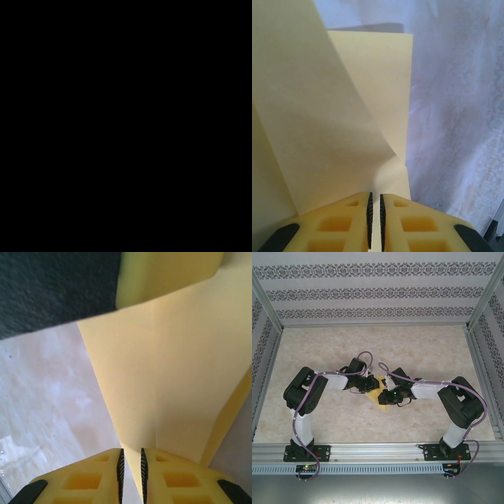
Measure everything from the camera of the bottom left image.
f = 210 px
From the wrist camera's point of view, how high or low is the paper at (184,373) relative to the gripper's aim in inches?
1.6 inches up.
How much approach distance remains between the fingertips and the paper at (184,373) in inches?
0.2 inches.
how far left-right is the paper at (184,373) relative to the hand
(in inches)
0.8 inches right.
